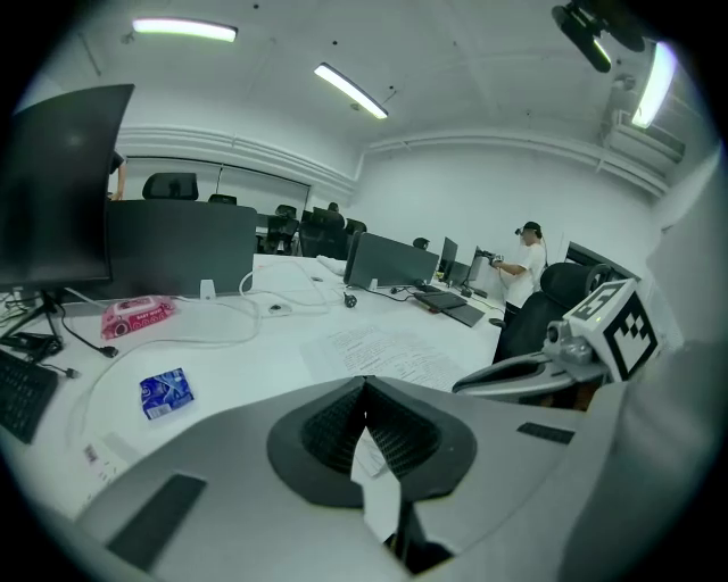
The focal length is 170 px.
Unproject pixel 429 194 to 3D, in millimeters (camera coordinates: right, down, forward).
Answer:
(1092, -1629, 2516)

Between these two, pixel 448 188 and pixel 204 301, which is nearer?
pixel 204 301

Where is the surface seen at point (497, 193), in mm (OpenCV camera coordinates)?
(1857, -1379, 1823)

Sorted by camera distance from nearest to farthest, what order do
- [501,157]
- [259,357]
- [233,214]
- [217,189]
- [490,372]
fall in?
[490,372] < [259,357] < [233,214] < [501,157] < [217,189]

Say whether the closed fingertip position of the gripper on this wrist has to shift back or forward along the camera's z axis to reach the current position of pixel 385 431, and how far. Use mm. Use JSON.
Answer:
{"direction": "back", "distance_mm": 31}

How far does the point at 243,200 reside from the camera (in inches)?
102.12

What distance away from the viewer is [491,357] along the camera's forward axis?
46.2cm

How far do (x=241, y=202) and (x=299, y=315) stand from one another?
3.449m

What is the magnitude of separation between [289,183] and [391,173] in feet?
6.788

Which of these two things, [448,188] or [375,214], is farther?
[375,214]

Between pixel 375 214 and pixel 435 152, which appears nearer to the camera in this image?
pixel 435 152

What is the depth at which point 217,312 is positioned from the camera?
1.133ft

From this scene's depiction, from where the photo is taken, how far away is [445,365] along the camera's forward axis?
0.374 metres

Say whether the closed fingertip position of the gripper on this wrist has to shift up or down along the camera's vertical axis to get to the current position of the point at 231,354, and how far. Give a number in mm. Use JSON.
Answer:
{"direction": "down", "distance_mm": 56}

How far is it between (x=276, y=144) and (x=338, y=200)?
1.803m

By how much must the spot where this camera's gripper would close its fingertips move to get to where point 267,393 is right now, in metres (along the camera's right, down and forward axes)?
(-0.148, 0.095, 0.103)

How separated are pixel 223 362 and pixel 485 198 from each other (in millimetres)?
2984

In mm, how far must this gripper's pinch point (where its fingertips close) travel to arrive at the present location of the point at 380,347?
290

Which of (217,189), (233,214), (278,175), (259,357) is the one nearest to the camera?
(259,357)

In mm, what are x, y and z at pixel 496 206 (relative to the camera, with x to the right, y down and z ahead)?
(1824, -1194, 1861)

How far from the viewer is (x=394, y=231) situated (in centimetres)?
302.0

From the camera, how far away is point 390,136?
2750 mm

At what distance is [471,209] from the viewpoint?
2102 millimetres

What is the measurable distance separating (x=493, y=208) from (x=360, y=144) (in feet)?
9.619

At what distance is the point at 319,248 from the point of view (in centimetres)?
149.2

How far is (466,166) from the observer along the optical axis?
80.46 inches

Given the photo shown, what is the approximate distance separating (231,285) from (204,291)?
0.077 m
